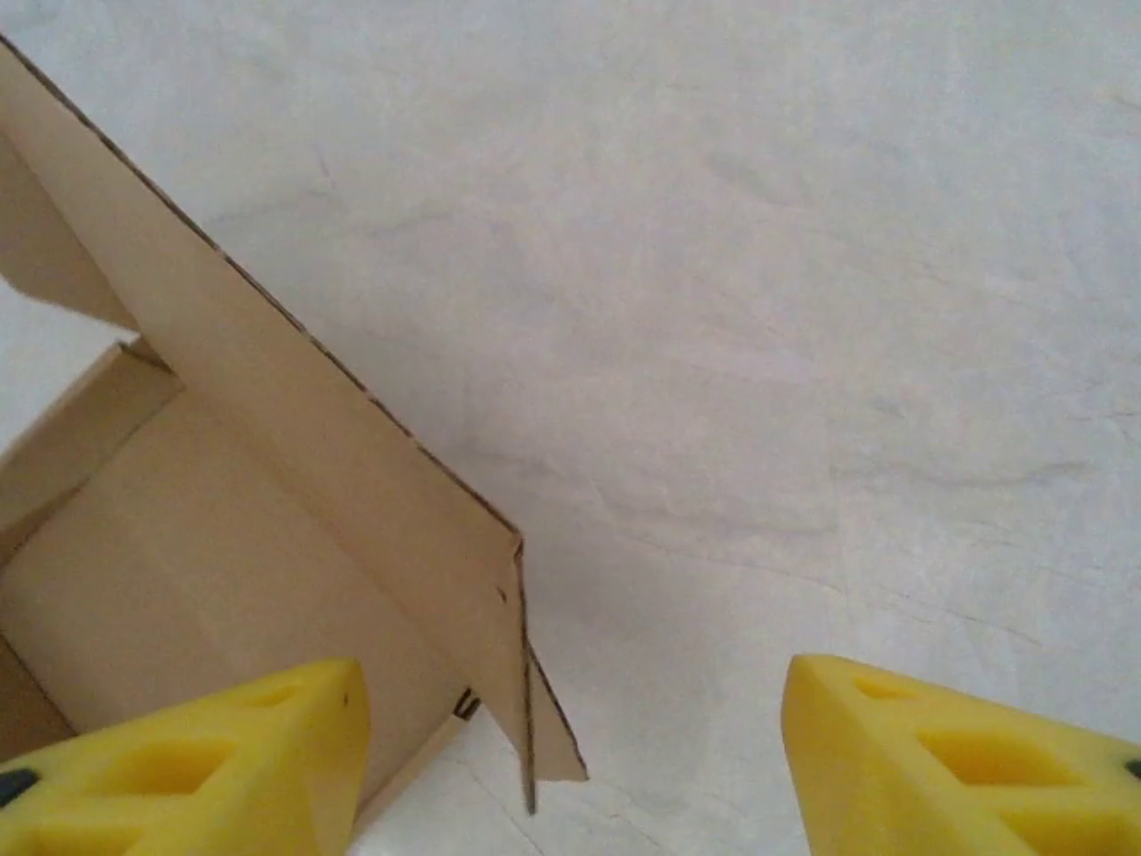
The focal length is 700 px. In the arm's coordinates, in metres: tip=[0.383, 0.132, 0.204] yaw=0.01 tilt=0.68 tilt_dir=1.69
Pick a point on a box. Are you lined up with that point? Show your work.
Box: pixel (223, 518)
Where the gripper would land, going straight down: (613, 623)
Gap right in the image: about -0.170 m
Gap up in the image: about 0.045 m
Image right, in the arm's axes = (cos(yaw), sin(yaw)) = (cos(0.01), sin(0.01)) = (1.000, 0.010)
Image up, in the arm's axes = (-sin(yaw), cos(yaw)) = (-0.010, 1.000)
Move = gap right * image right + gap up * image up = -0.170 * (1.000, 0.010) + 0.045 * (-0.010, 1.000) = (-0.170, 0.043) m
New position = tip + move = (0.383, 0.132) + (-0.170, 0.043) = (0.213, 0.175) m
Length of the move = sqrt((-0.170)^2 + 0.043^2) = 0.175 m
Lined up (within 0.02 m)? 0.175 >= 0.02, so no
